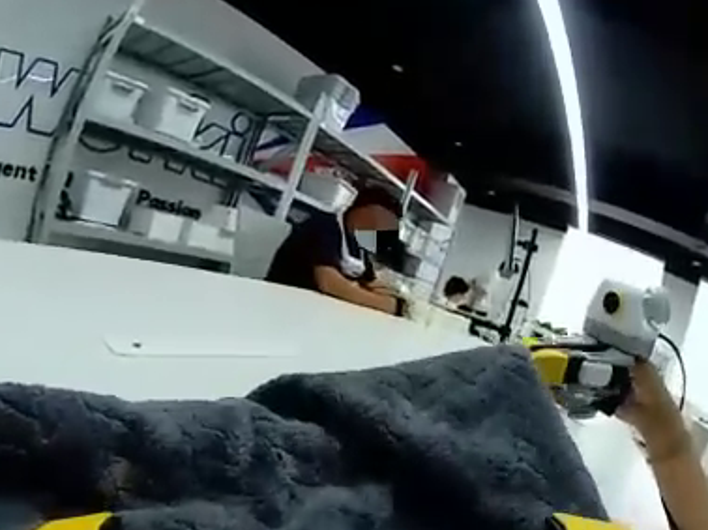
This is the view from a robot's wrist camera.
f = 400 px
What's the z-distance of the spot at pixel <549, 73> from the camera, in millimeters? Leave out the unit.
2720
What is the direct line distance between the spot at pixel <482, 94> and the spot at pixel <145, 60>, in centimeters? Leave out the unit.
289.7
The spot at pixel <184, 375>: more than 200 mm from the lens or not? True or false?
True
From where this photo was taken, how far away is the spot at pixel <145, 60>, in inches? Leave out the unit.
80.9
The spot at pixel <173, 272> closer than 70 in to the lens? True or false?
True
